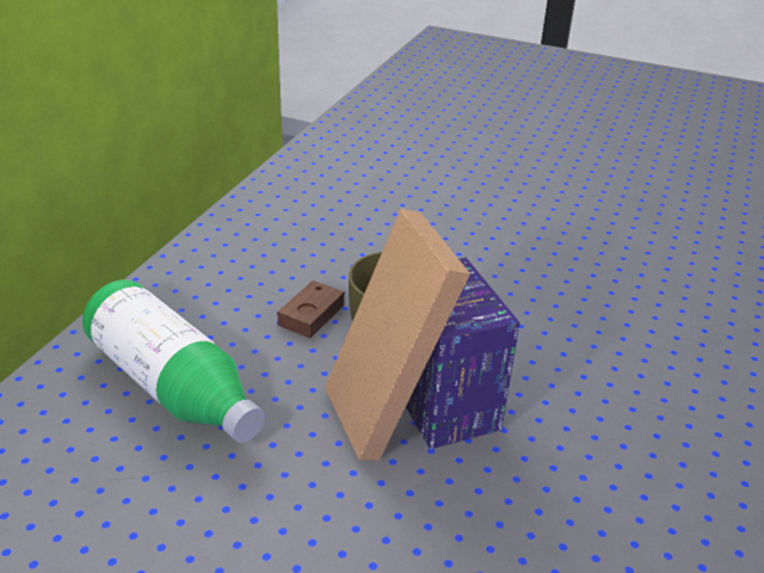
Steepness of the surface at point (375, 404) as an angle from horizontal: 70 deg
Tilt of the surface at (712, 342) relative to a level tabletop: 0 deg
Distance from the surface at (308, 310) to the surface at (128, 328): 0.171 m
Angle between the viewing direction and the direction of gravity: 54 deg
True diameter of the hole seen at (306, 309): 0.018 m
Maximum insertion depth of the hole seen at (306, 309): 0.003 m
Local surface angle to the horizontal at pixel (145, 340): 34 deg
